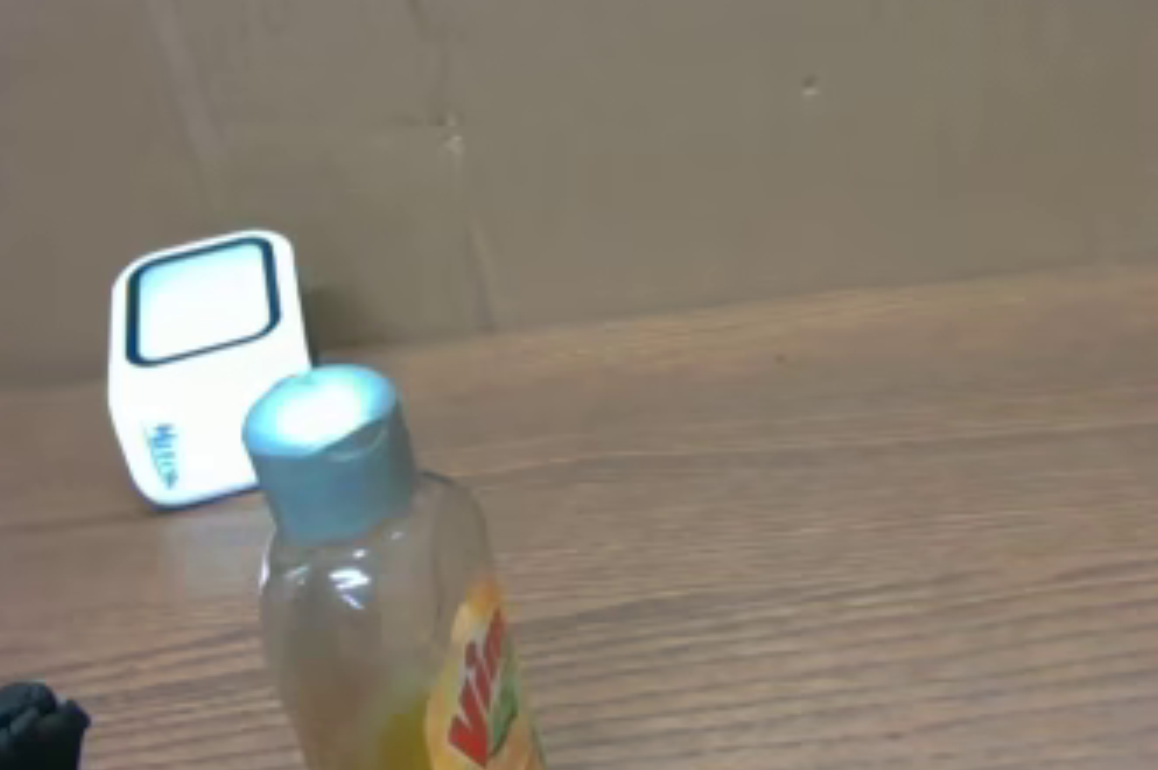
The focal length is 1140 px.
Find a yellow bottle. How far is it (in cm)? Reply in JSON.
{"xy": [383, 600], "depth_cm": 22.8}
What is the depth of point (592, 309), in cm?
65.8
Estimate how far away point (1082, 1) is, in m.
0.563
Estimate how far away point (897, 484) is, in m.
0.457
